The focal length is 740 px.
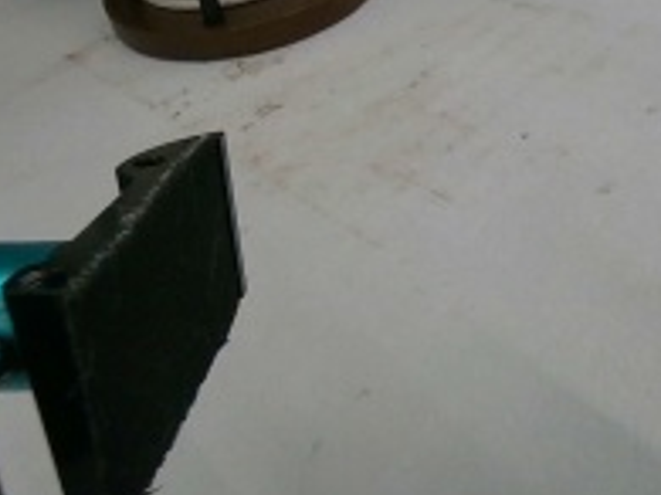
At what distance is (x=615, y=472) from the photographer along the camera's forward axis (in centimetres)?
12.5

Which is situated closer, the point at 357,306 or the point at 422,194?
the point at 357,306

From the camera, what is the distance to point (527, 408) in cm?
13.9

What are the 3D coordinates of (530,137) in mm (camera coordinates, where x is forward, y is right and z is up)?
(199, 56, 31)

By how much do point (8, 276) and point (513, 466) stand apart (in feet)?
0.296

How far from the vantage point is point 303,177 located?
20.8cm

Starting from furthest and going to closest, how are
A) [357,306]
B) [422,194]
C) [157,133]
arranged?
[157,133], [422,194], [357,306]

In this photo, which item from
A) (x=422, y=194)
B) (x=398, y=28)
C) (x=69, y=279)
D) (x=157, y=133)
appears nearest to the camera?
(x=69, y=279)

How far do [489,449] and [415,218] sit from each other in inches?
2.66

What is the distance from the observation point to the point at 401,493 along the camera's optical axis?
0.436 feet

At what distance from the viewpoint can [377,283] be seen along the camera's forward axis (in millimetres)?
172

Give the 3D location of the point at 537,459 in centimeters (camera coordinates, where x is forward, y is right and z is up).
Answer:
(13.1, 3.7, -3.8)

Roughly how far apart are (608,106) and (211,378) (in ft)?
0.427

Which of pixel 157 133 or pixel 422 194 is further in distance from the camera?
pixel 157 133

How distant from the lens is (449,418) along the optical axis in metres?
0.142

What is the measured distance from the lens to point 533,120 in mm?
204

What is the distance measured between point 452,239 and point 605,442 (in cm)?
6.4

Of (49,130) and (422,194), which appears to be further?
(49,130)

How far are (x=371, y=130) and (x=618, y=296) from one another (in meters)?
0.094

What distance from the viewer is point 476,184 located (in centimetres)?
18.9

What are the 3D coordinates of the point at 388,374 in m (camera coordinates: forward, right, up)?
(0.153, 0.012, -0.026)

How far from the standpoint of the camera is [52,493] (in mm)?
152
